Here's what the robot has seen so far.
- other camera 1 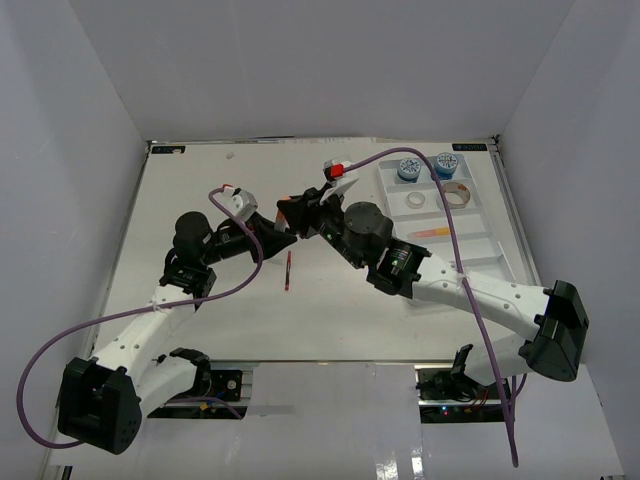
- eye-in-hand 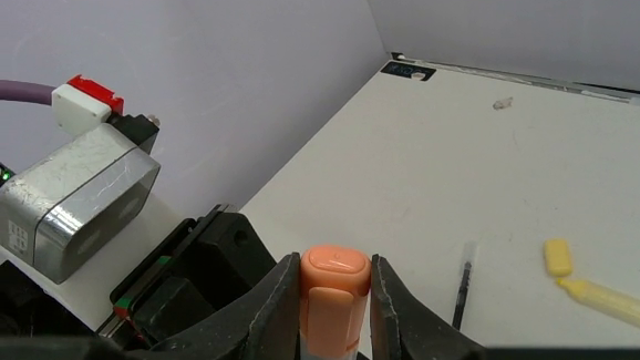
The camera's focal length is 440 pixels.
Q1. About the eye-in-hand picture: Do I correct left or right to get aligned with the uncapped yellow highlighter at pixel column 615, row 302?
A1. Right!

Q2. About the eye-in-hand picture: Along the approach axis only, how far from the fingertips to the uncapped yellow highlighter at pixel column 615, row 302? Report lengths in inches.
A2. Estimated 4.7 in.

